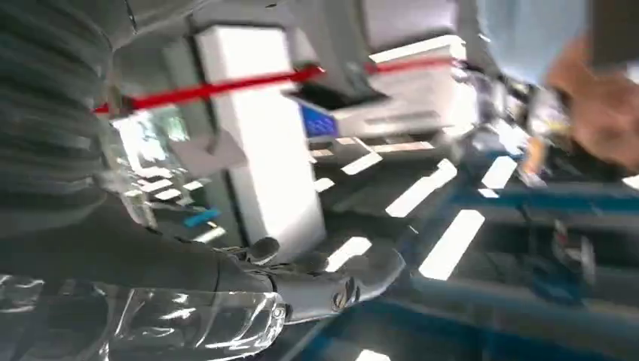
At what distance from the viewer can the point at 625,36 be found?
23.5 centimetres

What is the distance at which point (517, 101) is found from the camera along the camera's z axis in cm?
176.7

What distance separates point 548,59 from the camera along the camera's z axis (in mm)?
730

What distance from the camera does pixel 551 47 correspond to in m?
0.71

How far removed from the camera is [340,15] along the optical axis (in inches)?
52.48

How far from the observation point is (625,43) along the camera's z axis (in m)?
0.23

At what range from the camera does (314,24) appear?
1.35 metres

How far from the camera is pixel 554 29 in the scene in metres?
0.69
